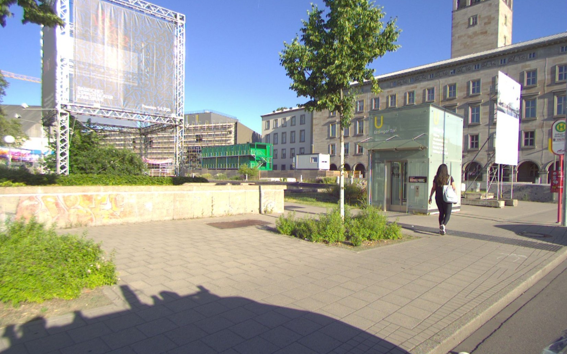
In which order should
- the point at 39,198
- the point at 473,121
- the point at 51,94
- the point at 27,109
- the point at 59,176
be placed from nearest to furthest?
1. the point at 39,198
2. the point at 59,176
3. the point at 27,109
4. the point at 51,94
5. the point at 473,121

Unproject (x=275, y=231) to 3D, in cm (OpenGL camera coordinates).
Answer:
(-19, -125, -803)

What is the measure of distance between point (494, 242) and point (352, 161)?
63.8 metres

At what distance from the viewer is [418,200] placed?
13654 mm

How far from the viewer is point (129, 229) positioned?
764cm

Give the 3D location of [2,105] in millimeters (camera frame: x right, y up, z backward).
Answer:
(-52639, 12890, -63451)

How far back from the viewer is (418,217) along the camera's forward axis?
11.9m

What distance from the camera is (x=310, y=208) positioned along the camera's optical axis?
13668 millimetres

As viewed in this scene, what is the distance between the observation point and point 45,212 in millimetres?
7436

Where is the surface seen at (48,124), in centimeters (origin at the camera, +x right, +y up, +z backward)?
(-1174, 252, -1693)

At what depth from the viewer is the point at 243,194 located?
11.0 metres

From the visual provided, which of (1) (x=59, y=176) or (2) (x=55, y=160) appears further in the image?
(2) (x=55, y=160)

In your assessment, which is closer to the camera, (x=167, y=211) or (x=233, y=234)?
(x=233, y=234)

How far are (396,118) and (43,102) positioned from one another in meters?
16.4

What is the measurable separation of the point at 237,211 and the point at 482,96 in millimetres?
54321

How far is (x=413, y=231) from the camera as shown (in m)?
8.87

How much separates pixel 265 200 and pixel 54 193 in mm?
6055

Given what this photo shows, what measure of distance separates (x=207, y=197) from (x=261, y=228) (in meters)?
2.53

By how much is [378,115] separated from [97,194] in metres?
11.4

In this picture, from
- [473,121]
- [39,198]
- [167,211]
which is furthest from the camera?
[473,121]

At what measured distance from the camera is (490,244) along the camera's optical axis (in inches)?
291

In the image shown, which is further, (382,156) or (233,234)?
(382,156)

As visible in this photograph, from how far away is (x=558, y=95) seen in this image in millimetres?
45818
